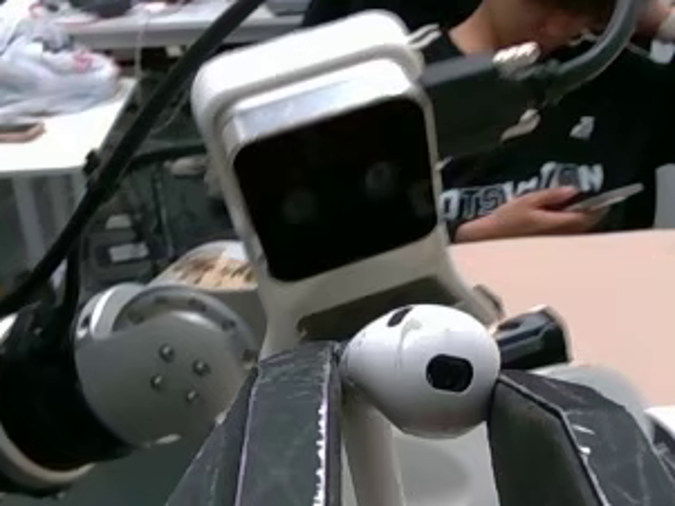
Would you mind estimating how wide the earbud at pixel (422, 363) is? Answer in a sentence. I'd say 1.7 centimetres.
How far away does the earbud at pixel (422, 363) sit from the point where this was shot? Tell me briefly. Estimated at 9.9 centimetres.
